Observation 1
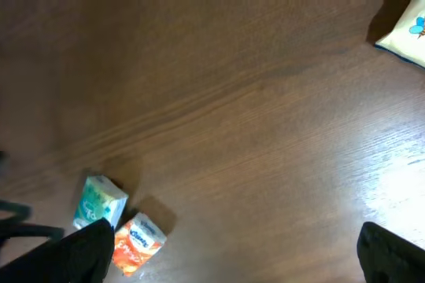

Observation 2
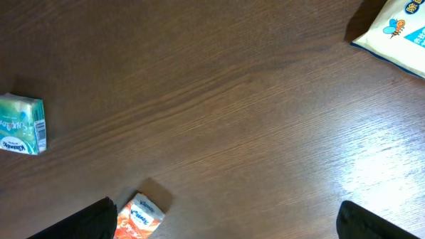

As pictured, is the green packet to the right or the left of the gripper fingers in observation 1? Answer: left
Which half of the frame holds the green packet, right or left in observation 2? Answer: left
